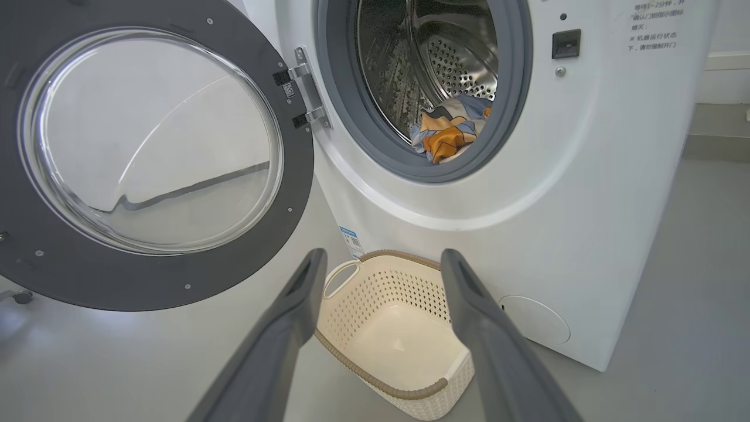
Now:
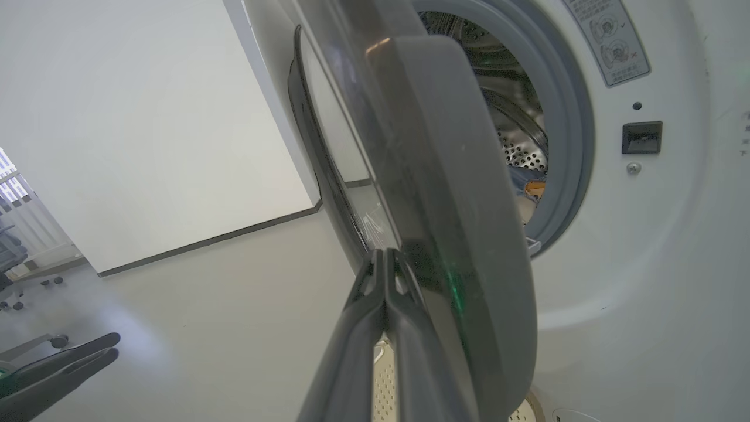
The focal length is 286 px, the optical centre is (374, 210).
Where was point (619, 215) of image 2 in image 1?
[549, 115]
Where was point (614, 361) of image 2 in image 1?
[543, 244]
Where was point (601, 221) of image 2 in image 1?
[536, 123]
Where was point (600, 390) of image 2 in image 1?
[533, 273]
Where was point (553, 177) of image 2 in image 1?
[501, 86]
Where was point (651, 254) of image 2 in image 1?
[570, 143]
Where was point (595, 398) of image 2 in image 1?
[530, 281]
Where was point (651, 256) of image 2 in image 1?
[570, 145]
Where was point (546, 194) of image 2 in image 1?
[496, 103]
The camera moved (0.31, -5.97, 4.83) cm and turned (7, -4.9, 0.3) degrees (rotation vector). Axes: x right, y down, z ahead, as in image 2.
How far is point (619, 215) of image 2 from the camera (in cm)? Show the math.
Match in image 1: (549, 115)
Lens distortion: small
Without the rotation = (549, 115) rotated by (-7, 4.9, -0.3) degrees = (577, 147)
Shift in y = 147 - 215 = -68 px
Pixels from centre = 147 - 210 = -63 px
Depth = (focal length * move down - pixels from centre * move ahead) / shift = (286 * (-5.97) - (-63) * 4.83) / (-68) = (-1707.42 - (-304.29)) / (-68) = -1403.13 / (-68) = 20.6 cm
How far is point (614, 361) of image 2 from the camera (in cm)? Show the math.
Match in image 1: (543, 244)
Lens distortion: too large to triangulate
Estimated depth: about 24.3 cm
